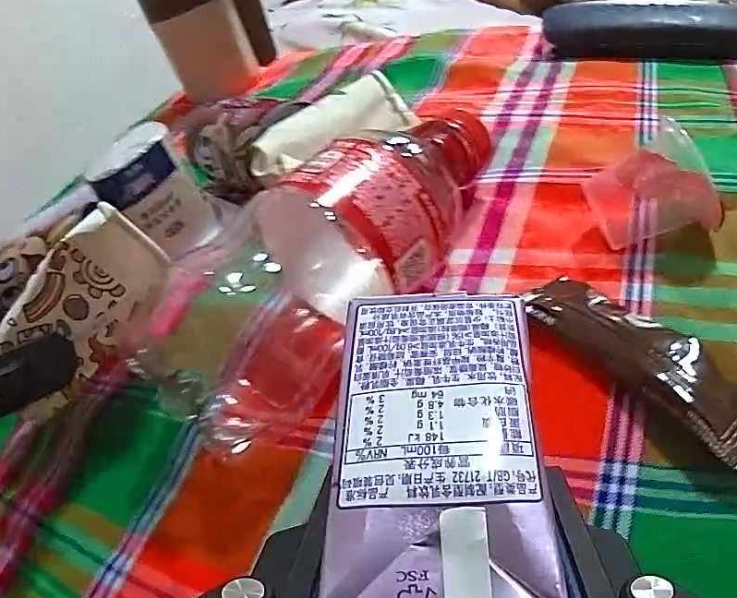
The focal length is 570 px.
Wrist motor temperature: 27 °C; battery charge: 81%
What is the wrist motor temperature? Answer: The wrist motor temperature is 27 °C.
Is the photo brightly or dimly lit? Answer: Brightly lit
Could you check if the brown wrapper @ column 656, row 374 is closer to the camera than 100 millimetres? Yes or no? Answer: no
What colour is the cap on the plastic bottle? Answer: The bottle's cap is red.
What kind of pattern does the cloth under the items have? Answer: The cloth has a plaid pattern.
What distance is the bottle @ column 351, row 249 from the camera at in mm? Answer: approximately 160 millimetres
